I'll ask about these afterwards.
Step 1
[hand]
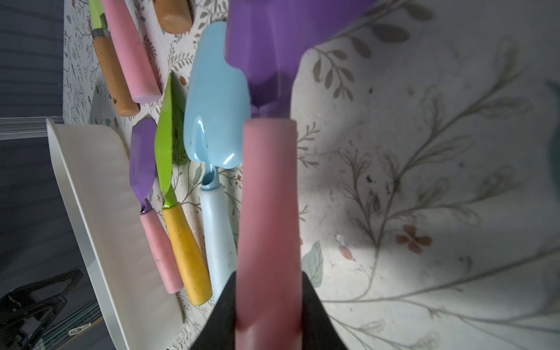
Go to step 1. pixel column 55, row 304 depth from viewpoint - 246 mm
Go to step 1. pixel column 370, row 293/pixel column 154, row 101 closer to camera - pixel column 370, row 293
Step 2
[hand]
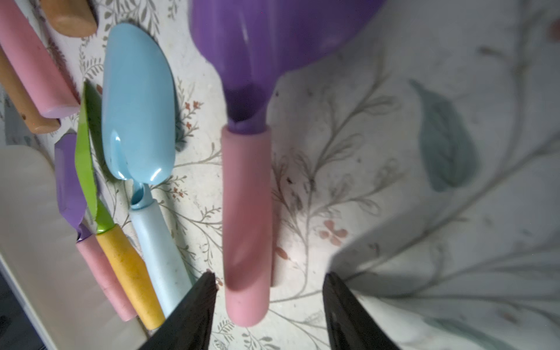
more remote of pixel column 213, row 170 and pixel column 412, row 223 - pixel column 213, row 170
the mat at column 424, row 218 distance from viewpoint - 70 mm
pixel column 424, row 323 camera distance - 82 mm
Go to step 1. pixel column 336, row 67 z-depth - 90 mm
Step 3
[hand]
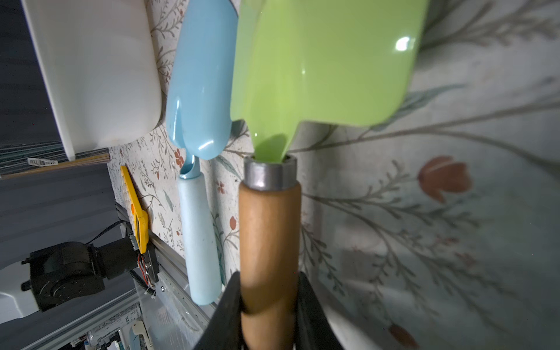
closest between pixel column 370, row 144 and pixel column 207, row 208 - pixel column 370, row 144
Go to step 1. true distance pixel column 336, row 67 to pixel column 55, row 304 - 393 mm
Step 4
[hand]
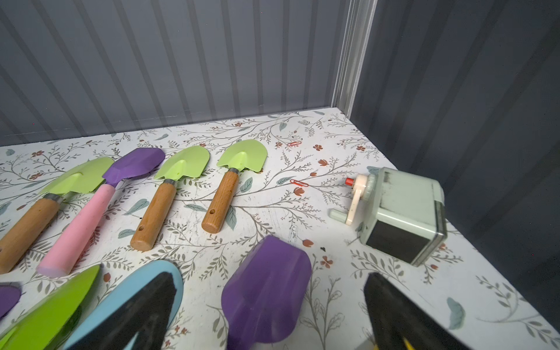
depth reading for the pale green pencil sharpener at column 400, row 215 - 180 mm
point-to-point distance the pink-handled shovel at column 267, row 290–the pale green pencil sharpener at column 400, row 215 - 135 mm
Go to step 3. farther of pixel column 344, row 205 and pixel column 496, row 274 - pixel column 344, row 205
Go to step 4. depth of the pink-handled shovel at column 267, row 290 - 166 mm
